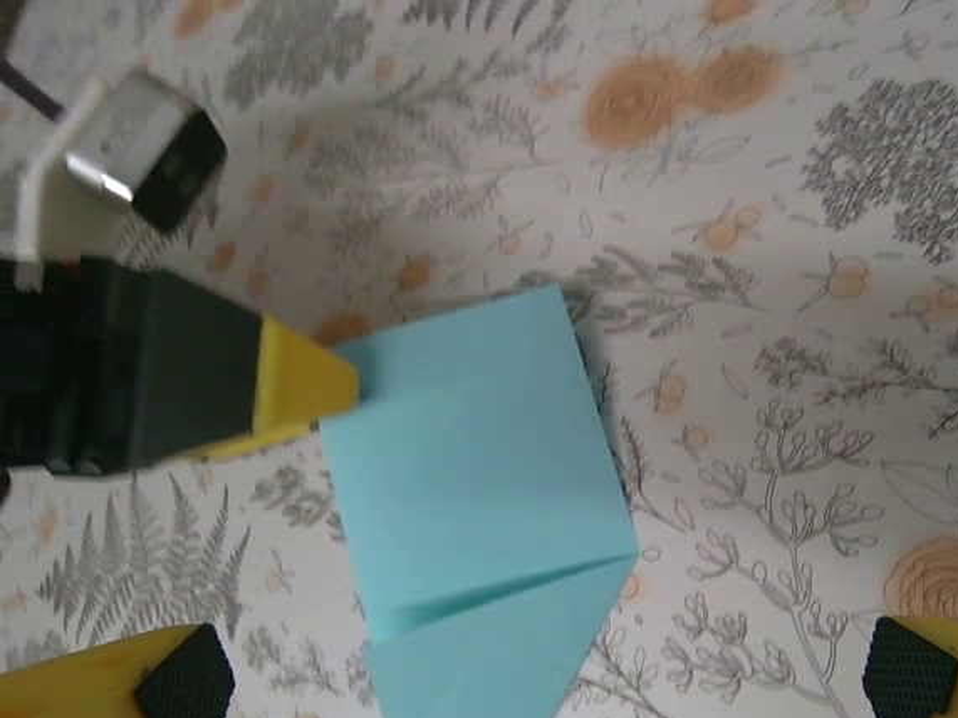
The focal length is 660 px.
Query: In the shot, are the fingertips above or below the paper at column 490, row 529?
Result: below
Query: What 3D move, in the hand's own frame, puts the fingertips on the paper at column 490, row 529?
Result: left by 0.7 inches, then down by 2.6 inches, then forward by 4.7 inches
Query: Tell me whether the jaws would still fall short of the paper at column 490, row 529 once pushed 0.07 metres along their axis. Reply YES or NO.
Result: YES
